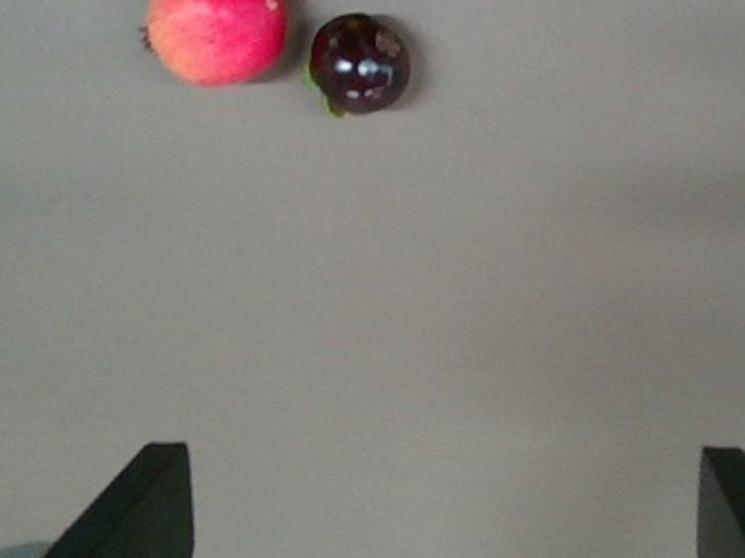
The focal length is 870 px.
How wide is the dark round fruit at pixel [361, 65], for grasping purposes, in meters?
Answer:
Probably around 0.059 m.
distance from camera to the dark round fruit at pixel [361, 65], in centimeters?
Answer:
Close to 50.3 cm.
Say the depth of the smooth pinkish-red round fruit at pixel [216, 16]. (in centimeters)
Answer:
Maybe 48.6 cm.
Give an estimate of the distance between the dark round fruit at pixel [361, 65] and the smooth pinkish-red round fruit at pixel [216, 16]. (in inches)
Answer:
Best guess: 3.3 in.
